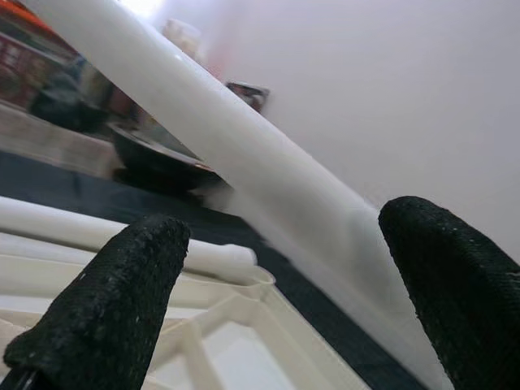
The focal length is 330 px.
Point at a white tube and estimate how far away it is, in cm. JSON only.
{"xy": [317, 213], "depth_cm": 11.2}
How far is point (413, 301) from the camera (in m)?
0.086
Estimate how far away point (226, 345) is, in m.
0.343
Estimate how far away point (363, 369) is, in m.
0.435
